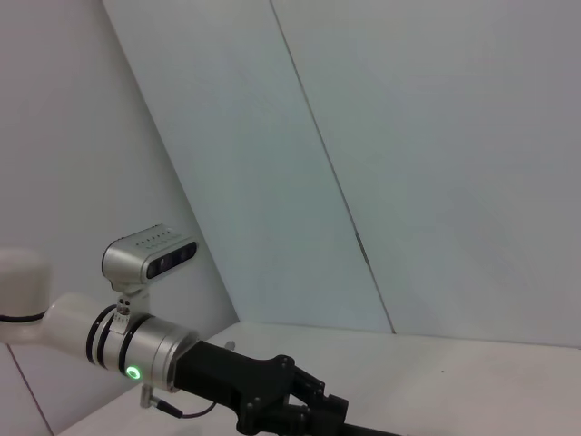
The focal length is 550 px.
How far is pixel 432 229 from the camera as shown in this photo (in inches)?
25.68

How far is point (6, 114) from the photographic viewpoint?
86.7 cm

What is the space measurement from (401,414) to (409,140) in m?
0.299

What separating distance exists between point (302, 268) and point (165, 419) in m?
0.290

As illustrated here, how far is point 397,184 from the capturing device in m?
0.664

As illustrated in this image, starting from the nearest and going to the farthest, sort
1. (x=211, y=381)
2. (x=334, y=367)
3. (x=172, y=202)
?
(x=211, y=381)
(x=334, y=367)
(x=172, y=202)

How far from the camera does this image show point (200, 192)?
3.241ft

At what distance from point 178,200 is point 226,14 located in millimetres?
403

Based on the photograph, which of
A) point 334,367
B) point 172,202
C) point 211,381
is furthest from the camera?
point 172,202

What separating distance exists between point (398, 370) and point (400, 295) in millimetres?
104

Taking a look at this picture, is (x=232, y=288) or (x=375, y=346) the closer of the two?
(x=375, y=346)

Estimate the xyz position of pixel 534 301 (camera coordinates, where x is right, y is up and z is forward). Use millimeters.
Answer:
(255, -88, 596)

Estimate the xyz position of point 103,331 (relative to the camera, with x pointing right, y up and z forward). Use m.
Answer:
(-0.171, -0.099, 0.490)

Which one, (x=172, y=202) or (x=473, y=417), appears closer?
(x=473, y=417)

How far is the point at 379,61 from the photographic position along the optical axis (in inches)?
24.28

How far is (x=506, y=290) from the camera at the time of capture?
61.5 centimetres

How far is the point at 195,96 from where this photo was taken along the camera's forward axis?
0.870 meters

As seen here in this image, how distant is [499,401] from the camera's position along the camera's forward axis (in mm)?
548

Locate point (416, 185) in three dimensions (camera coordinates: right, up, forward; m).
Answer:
(0.140, 0.039, 0.645)

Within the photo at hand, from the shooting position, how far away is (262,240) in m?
0.902

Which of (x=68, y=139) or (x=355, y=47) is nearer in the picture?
(x=355, y=47)

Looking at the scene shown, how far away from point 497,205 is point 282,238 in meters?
0.367

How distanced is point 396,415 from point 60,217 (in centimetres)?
63.7
